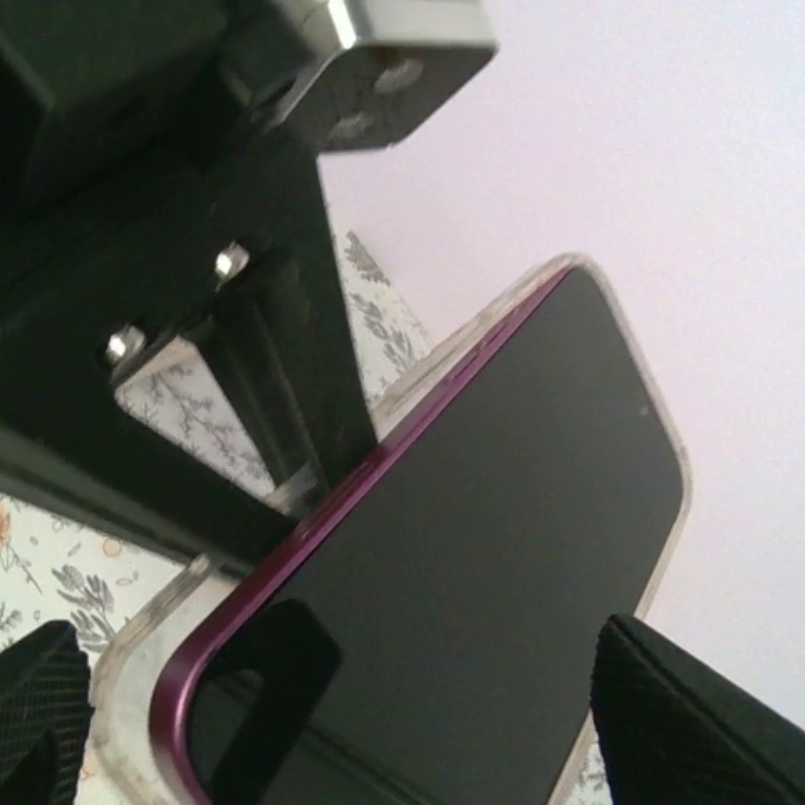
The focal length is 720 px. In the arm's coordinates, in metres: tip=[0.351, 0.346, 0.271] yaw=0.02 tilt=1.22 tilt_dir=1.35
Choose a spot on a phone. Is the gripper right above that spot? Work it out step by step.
Phone: at (376, 680)
Where the gripper would land: (330, 675)
Offset right in the picture ≈ 0.010 m
Offset up in the picture ≈ 0.003 m
Picture right, in the arm's axes = (cos(yaw), sin(yaw)) = (cos(0.02), sin(0.02)) = (1.000, 0.020)
Picture up, in the arm's axes = (-sin(yaw), cos(yaw)) = (-0.020, 1.000)
Move = offset right · picture right + offset up · picture up = 0.010 · (1.000, 0.020) + 0.003 · (-0.020, 1.000) = (0.010, 0.003) m
New position = tip + move = (0.351, 0.346) + (0.010, 0.003) = (0.361, 0.349) m
Length of the move = √(0.010² + 0.003²) = 0.010 m
Lined up (within 0.02 m)? 0.010 < 0.02, so yes
